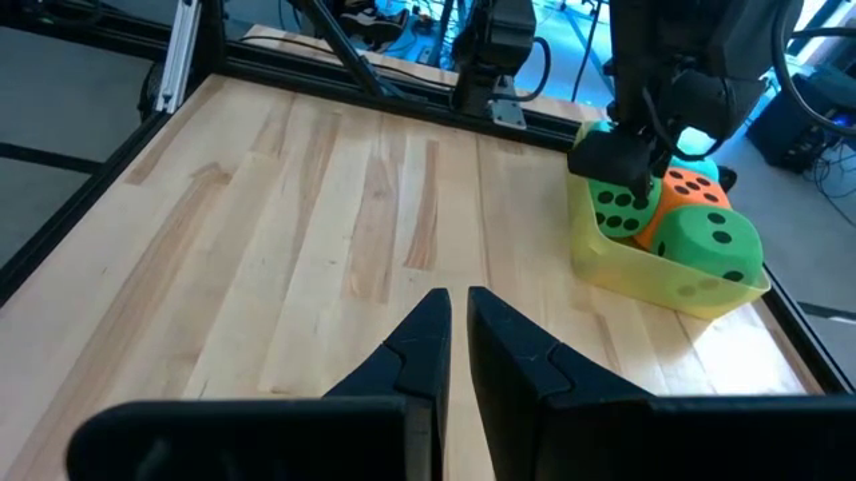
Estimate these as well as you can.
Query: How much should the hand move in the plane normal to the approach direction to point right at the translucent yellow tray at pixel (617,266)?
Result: Right 18.9 cm, then down 13.1 cm.
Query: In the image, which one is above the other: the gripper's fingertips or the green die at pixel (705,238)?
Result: The green die at pixel (705,238).
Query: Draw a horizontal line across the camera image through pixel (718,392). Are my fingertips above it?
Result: Yes.
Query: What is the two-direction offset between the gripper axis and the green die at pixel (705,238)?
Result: Right 26.5 cm, then down 9.4 cm.
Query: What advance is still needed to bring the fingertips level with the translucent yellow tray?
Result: 31.9 cm.
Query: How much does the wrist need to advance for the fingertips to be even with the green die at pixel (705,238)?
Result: 30.4 cm.
